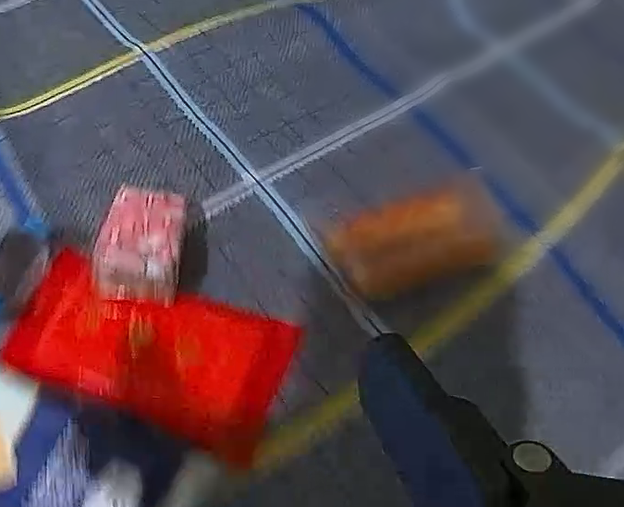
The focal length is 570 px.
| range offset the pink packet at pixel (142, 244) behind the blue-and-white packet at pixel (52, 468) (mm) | 32 |
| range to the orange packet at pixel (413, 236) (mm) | 249 |
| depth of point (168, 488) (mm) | 181 |
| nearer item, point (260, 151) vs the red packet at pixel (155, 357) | red packet at pixel (155, 357) |
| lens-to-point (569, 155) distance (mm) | 315 |
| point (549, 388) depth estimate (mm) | 240 |
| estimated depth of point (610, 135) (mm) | 332 |
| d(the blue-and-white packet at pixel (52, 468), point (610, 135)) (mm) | 357 |
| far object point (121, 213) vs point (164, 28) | point (164, 28) |
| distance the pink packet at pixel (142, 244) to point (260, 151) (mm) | 96 |
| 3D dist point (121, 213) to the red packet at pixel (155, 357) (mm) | 59 |
